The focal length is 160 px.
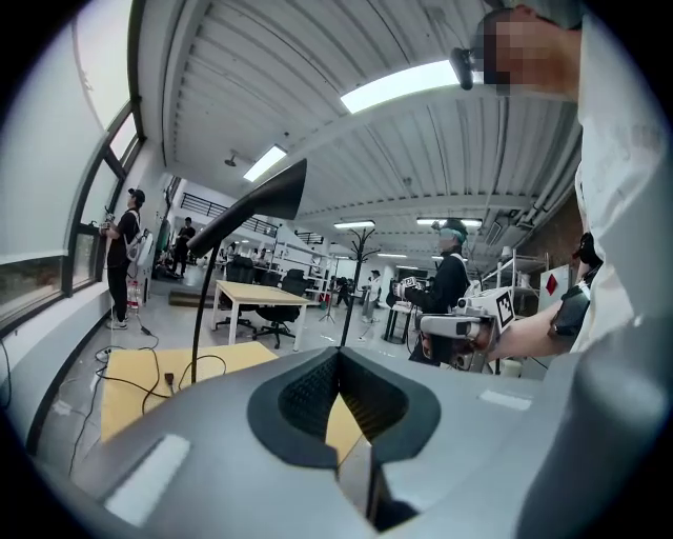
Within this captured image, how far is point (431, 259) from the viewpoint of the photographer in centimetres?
495.5

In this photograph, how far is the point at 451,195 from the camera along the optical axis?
2278 mm

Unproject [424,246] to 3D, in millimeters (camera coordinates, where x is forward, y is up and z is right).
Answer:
(4888, 739, 2958)

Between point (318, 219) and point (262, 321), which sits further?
point (318, 219)

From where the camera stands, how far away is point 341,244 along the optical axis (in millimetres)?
5152

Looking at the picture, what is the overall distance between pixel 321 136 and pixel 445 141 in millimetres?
1491

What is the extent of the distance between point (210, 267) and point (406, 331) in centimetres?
367.9

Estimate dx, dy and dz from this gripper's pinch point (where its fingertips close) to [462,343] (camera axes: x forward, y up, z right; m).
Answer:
(0.111, -0.079, 0.215)

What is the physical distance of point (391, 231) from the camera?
477.0 centimetres

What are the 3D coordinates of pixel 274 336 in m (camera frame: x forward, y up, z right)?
(2.380, -1.098, -0.989)

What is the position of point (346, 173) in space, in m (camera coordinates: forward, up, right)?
(2.496, 1.655, 0.184)

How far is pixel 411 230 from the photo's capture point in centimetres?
431.1

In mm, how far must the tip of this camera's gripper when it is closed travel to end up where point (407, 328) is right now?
3693

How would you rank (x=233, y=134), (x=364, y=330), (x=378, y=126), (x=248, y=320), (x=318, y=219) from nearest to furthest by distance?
(x=378, y=126), (x=233, y=134), (x=248, y=320), (x=364, y=330), (x=318, y=219)

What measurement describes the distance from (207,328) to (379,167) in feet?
11.81

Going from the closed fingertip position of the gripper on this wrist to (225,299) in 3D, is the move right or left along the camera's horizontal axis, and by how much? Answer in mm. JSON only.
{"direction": "left", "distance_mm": 1620}

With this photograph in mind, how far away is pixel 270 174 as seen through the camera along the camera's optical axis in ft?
8.08

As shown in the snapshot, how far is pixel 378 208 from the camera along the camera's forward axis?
10.437ft

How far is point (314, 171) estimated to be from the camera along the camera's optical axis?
2.57 metres

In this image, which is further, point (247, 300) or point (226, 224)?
point (247, 300)

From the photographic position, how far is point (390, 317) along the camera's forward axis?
10.852ft

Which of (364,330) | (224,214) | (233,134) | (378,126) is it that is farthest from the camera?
(364,330)

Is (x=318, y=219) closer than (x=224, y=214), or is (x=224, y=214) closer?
(x=224, y=214)

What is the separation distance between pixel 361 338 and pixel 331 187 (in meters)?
3.17

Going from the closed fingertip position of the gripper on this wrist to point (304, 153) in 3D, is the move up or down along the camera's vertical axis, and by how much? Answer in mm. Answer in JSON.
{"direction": "up", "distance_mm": 1635}

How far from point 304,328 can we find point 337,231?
3232 mm

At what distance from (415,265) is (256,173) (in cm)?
539.3
